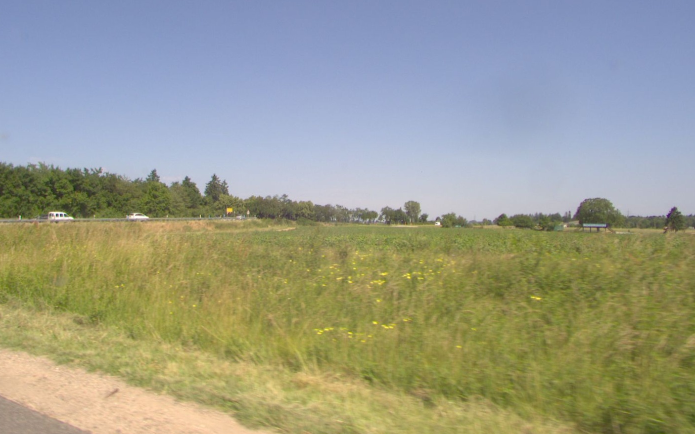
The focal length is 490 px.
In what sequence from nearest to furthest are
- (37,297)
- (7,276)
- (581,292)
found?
(581,292), (37,297), (7,276)

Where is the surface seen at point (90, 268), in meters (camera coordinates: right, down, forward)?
(-5.14, 0.99, 9.30)

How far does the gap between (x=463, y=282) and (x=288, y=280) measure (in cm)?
309

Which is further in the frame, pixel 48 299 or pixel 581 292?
pixel 48 299

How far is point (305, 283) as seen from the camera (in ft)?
27.8

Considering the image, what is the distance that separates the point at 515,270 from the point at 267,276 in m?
4.32

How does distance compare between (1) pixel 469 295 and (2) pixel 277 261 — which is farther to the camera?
(2) pixel 277 261

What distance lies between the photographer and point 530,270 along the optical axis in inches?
307

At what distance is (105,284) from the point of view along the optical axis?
25.7 ft

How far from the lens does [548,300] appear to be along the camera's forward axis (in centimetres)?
617

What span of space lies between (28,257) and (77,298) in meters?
3.76

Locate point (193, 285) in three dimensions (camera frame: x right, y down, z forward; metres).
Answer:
(-2.58, 1.10, 7.92)

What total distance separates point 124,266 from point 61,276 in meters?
1.12

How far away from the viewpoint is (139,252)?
1074cm

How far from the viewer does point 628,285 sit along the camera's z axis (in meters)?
6.66

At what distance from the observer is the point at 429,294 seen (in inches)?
282

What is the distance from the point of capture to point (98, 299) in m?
7.48

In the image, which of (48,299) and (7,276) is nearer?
(48,299)

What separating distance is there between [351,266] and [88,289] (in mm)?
4555

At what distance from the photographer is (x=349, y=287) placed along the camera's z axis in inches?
295

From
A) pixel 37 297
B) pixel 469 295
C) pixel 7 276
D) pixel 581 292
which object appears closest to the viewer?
pixel 581 292

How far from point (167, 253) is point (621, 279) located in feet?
26.0

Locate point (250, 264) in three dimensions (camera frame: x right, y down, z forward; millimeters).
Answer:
(-1936, 905, 9532)
